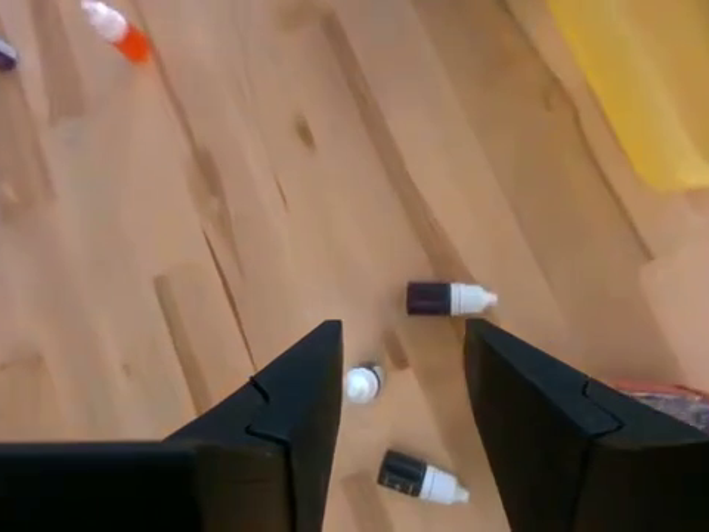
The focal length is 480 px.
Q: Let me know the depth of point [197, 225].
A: Around 307 mm.
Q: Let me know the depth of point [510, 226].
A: Around 272 mm.
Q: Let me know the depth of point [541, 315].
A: Around 264 mm.
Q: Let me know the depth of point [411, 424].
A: Around 271 mm.
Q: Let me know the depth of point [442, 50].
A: Around 289 mm.
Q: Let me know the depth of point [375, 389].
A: Around 249 mm.
